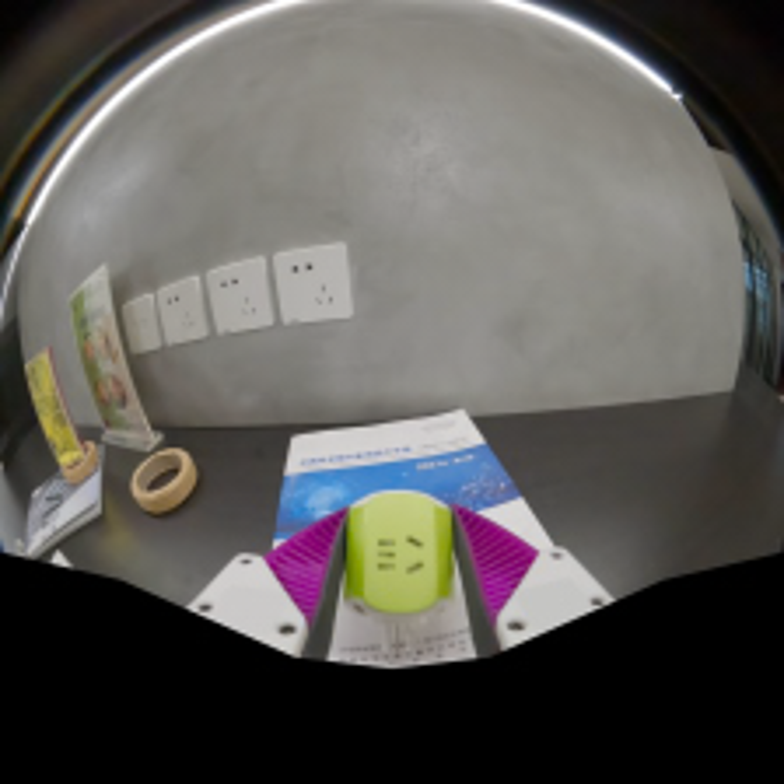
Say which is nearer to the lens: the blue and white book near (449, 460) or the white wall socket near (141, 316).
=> blue and white book
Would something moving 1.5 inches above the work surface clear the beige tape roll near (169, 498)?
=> yes
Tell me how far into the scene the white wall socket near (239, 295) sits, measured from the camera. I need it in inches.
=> 13
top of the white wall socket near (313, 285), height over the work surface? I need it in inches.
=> 9
